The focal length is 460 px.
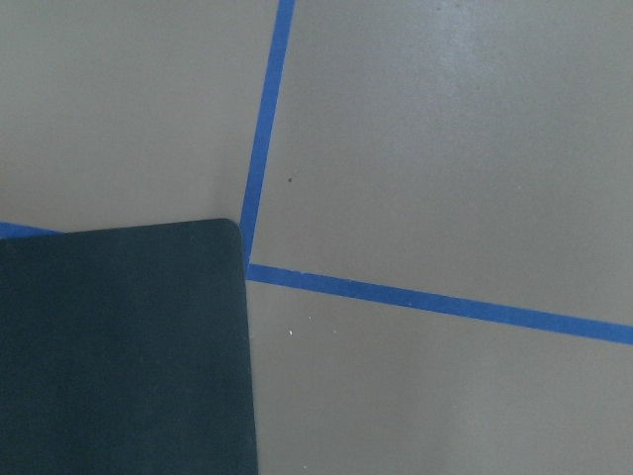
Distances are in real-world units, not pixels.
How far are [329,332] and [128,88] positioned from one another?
0.203 metres

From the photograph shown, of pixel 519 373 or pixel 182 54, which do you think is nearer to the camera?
pixel 519 373

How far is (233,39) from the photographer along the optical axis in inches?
11.43

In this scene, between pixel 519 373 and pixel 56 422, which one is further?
pixel 56 422

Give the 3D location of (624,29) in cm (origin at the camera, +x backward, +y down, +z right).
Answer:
(-26.7, -12.2, 18.1)

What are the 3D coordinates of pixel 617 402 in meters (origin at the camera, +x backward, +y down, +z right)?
(-0.257, 0.094, 0.170)

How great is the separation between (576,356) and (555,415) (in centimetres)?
3.5

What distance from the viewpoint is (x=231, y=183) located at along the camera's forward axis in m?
0.285

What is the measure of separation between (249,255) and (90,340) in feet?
0.375

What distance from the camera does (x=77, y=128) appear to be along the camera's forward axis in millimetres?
298

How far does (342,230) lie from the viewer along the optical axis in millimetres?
277

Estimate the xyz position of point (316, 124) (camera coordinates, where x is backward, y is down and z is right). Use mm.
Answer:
(-282, -69, 0)

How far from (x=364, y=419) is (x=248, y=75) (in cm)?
22.2

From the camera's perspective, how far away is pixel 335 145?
11.03 inches

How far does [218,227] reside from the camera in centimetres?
28.3

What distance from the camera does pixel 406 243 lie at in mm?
273

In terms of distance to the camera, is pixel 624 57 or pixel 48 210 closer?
pixel 624 57

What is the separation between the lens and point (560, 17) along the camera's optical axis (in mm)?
271

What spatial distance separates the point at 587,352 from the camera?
0.852 ft

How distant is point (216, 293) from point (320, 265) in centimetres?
6.7

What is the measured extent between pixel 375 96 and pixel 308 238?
96mm
